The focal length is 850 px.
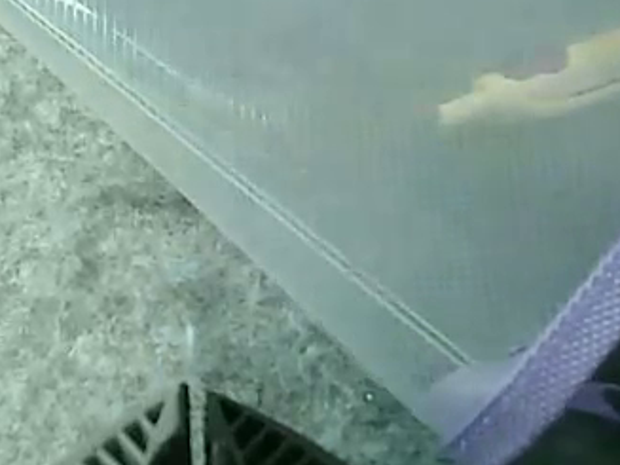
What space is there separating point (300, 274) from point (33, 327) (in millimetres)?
55

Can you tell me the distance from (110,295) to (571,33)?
117mm

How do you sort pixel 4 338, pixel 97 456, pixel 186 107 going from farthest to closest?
pixel 186 107 > pixel 4 338 > pixel 97 456

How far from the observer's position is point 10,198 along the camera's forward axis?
180 millimetres

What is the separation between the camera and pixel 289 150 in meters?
0.19

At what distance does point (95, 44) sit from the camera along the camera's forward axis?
196 mm

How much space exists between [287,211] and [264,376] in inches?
1.41

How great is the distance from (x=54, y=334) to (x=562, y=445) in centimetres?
10.0

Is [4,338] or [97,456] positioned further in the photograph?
[4,338]

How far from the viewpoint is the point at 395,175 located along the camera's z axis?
18.3 cm

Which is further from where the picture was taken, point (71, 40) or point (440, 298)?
point (71, 40)

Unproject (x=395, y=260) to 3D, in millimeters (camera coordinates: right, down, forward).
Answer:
(17, 6, 176)

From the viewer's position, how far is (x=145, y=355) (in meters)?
0.17

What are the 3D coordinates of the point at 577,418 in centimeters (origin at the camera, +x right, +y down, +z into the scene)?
(5.0, 3.5, 16.3)

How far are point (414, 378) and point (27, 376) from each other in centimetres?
7.6

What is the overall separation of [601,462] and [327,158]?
3.18 inches

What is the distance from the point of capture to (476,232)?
0.18m

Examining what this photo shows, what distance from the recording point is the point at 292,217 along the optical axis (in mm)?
179

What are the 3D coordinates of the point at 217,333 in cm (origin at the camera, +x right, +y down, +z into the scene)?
(-1.8, 2.0, 16.9)

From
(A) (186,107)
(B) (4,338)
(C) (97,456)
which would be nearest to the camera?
(C) (97,456)

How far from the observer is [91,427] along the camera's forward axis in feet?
0.53

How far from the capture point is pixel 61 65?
0.635 feet

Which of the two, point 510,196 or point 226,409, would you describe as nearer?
point 226,409
